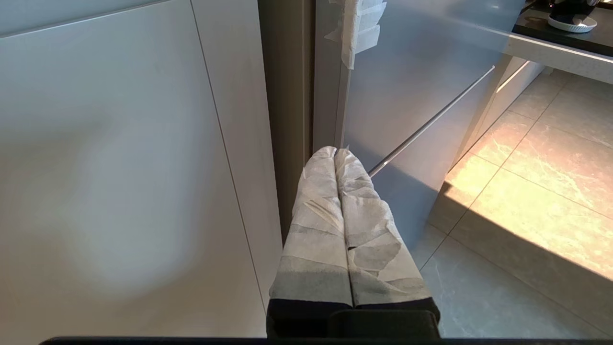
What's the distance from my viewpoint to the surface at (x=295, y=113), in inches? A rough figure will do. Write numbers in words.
fifteen inches

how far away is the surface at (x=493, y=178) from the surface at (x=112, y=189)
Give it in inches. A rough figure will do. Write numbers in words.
sixty-eight inches

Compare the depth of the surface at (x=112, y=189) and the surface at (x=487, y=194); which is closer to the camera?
the surface at (x=112, y=189)

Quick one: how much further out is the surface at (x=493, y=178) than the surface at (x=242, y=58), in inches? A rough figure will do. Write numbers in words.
fifty-one inches

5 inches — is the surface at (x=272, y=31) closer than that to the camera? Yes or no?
no

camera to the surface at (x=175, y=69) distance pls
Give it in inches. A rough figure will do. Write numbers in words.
ten inches

